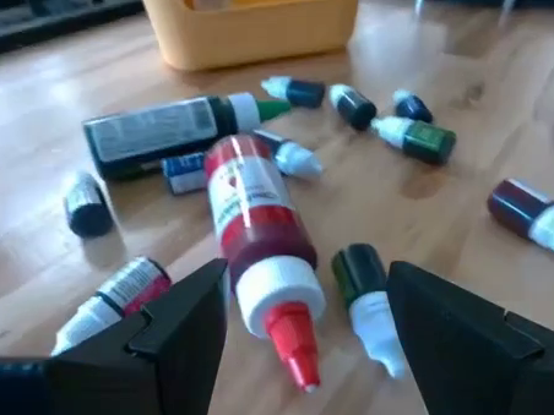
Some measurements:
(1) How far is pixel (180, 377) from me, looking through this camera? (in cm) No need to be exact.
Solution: It's about 7 centimeters away.
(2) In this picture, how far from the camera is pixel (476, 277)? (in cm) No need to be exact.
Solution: The camera is 16 centimeters from pixel (476, 277).
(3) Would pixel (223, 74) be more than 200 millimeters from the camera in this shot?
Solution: yes
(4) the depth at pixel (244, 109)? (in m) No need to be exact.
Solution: About 0.24 meters.
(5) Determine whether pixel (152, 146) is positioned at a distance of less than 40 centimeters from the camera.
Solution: yes
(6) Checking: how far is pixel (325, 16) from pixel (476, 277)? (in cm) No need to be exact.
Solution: Around 28 centimeters, point to point.
